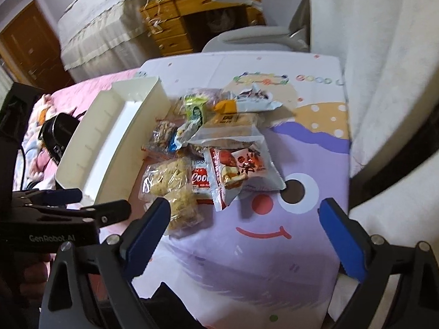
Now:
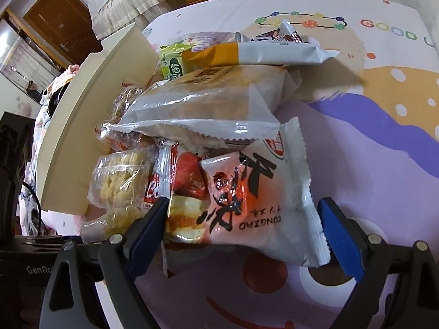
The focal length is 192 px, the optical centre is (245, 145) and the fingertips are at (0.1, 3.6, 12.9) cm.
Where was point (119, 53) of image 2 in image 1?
[151, 99]
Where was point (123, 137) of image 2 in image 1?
[165, 153]
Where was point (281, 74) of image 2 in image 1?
[256, 116]
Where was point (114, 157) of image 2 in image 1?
[162, 164]
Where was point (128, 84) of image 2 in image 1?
[161, 120]
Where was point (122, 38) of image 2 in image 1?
[152, 88]
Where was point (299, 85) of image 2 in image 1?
[263, 120]
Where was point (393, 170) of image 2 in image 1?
[310, 152]
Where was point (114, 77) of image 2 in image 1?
[148, 115]
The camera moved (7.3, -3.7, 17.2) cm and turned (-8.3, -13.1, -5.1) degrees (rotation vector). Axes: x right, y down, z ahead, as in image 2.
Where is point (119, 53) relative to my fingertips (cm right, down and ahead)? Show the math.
Match in image 1: (151, 99)
Lens distortion: too large to triangulate
Depth ≈ 19.9 cm
Right of the camera ≈ -17.3 cm
Down from the camera ≈ -12.6 cm
From the fingertips = (right, down, depth) - fingertips = (-17.3, -12.6, 19.9) - (0.1, 3.6, 12.9) = (-17.4, -16.2, 7.0) cm
Is that point where the fingertips would close? no
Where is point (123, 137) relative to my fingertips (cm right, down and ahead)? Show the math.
Match in image 1: (165, 153)
Lens distortion: too large to triangulate
Depth ≈ 19.0 cm
Right of the camera ≈ -14.1 cm
Down from the camera ≈ -0.8 cm
From the fingertips = (right, down, depth) - fingertips = (-14.1, -0.8, 19.0) - (0.1, 3.6, 12.9) = (-14.2, -4.4, 6.1) cm
Is that point where the fingertips would close? no
